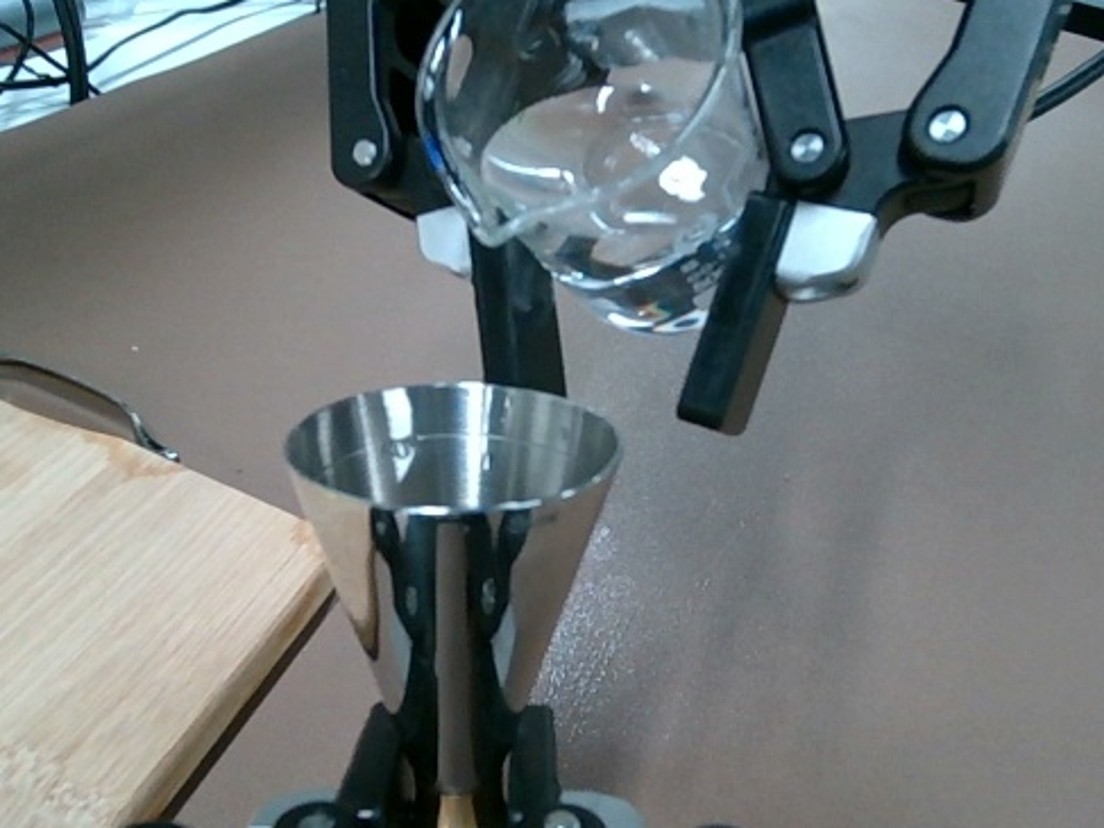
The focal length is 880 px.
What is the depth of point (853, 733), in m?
0.25
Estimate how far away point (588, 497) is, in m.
0.12
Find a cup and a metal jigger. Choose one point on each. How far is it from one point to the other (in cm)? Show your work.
Cup: at (586, 107), depth ~ 15.3 cm
Metal jigger: at (395, 470), depth ~ 14.0 cm
Gap in the image plane ~ 7.0 cm
Depth gap = 15.3 - 14.0 = 1.3 cm
Total distance = sqrt(gap in the image plane**2 + depth gap**2) = sqrt(7.0**2 + 1.3**2) = 7.1 cm
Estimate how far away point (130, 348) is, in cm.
32.4
